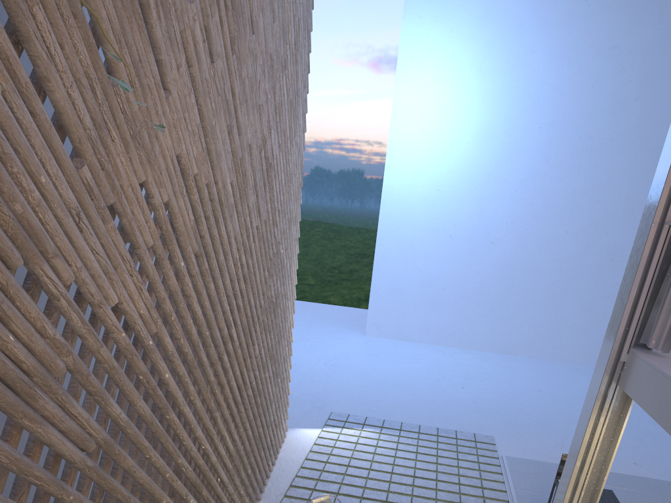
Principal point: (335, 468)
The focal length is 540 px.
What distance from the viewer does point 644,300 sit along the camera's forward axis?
2.20 m

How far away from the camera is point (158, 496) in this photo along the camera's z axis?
5.30ft

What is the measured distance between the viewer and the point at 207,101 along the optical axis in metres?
1.64

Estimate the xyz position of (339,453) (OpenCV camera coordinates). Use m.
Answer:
(0.03, -0.12, 4.42)

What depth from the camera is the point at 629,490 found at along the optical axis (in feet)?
14.1

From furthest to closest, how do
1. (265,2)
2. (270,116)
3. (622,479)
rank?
(622,479) → (270,116) → (265,2)

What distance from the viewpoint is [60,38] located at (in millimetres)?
894

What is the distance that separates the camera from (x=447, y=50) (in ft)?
22.9

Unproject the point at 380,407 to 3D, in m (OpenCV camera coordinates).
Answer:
(0.46, -0.63, 5.57)

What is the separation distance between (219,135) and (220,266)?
0.42 metres

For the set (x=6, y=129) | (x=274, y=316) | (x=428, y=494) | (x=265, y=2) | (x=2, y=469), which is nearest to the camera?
(x=6, y=129)

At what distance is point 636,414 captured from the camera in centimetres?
622

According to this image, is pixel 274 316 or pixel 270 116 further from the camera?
pixel 274 316

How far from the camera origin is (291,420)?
5.02 meters

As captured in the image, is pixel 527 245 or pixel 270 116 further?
pixel 527 245

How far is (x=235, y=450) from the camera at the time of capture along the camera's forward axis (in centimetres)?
292

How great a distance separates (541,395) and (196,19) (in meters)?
5.85

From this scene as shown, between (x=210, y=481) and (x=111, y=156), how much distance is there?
132cm

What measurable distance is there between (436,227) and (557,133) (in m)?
1.88

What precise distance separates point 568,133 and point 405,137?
2.14 meters

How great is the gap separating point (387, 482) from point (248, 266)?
6.66 feet

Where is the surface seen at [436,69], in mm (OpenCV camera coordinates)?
(1327, -5227, 7069)

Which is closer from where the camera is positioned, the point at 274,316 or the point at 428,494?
the point at 274,316
